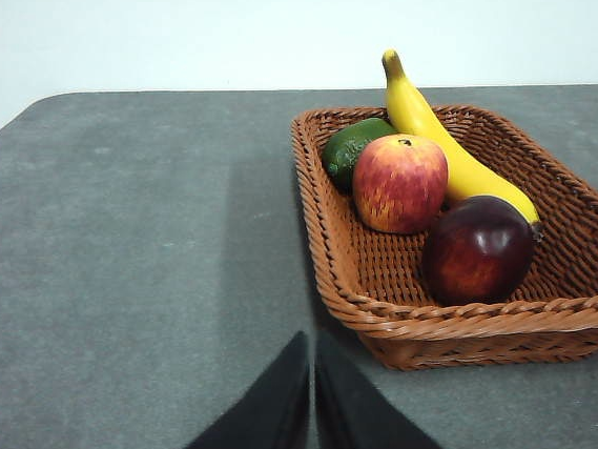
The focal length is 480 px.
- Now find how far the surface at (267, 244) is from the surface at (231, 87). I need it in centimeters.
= 40.5
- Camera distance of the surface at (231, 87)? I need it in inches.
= 27.8
